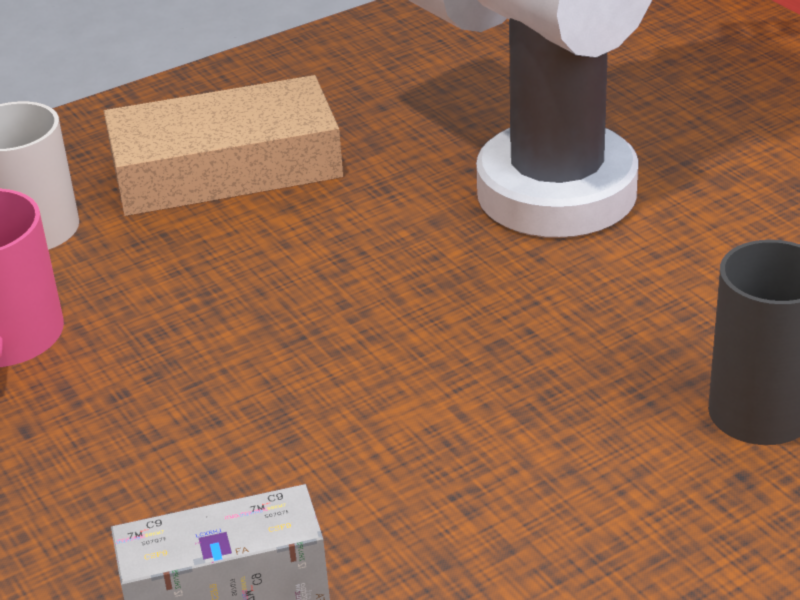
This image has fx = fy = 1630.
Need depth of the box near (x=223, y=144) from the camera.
1.26 m
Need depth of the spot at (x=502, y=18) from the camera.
1.26 m
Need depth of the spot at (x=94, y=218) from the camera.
1.27 m
